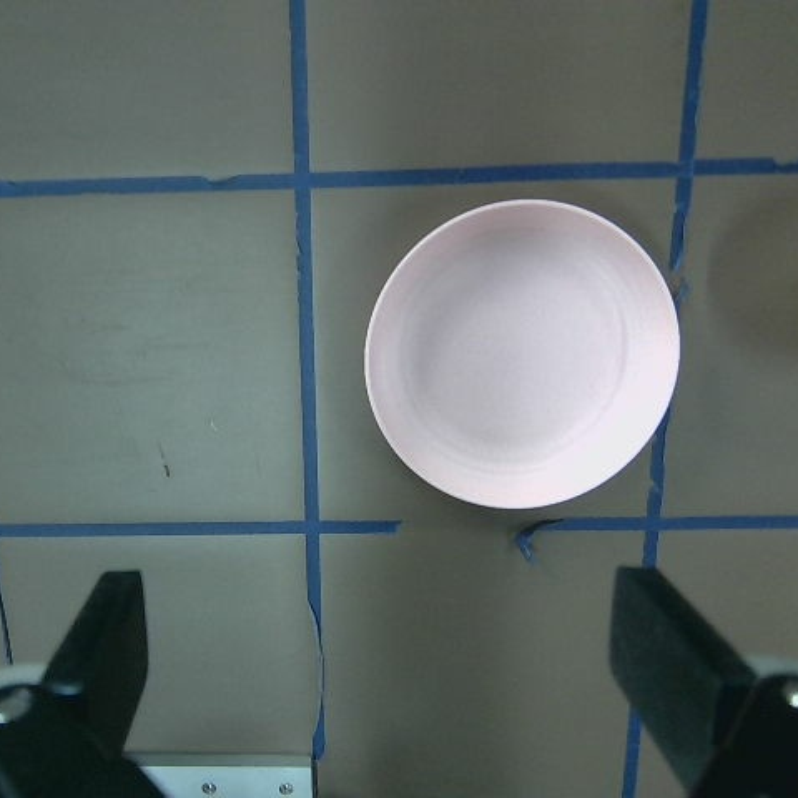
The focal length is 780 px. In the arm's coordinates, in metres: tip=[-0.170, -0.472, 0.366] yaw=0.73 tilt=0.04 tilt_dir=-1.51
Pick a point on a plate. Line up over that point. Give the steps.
Plate: pixel (519, 361)
Where the gripper would land: (362, 326)
Error right in the image: about 0.103 m
Error up in the image: about -0.024 m
Image right, in the arm's axes = (cos(yaw), sin(yaw)) = (cos(0.73), sin(0.73)) = (0.745, 0.667)
Image up, in the arm's axes = (-sin(yaw), cos(yaw)) = (-0.667, 0.745)
Move = error right * image right + error up * image up = 0.103 * (0.745, 0.667) + (-0.024) * (-0.667, 0.745) = (0.093, 0.051) m
Goal = tip + move = (-0.170, -0.472) + (0.093, 0.051) = (-0.077, -0.421) m
Length of the move = sqrt(0.093^2 + 0.051^2) = 0.106 m
Lined up to begin with (within 0.02 m)? 0.106 >= 0.02, so no
